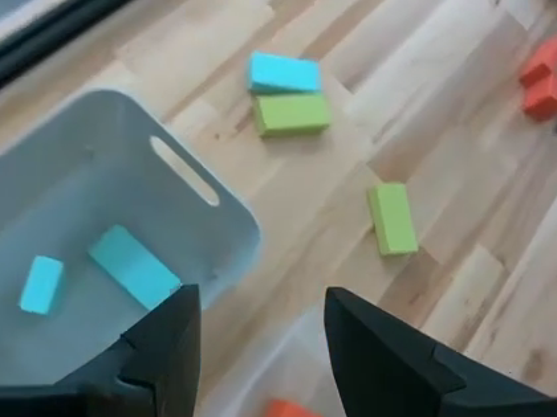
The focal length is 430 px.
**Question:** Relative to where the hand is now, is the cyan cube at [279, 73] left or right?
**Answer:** Right

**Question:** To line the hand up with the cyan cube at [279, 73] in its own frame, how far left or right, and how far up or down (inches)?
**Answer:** 1.0 inches to the right; 2.3 inches up

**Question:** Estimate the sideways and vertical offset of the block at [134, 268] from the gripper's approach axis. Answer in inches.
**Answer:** 3.1 inches to the left; 2.6 inches down

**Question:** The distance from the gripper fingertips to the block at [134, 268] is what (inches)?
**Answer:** About 7.8 inches

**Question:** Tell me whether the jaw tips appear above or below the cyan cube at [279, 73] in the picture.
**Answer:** Below

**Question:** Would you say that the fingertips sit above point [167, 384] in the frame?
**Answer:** Yes

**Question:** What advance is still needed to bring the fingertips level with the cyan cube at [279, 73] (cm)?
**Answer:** About 29.0 centimetres

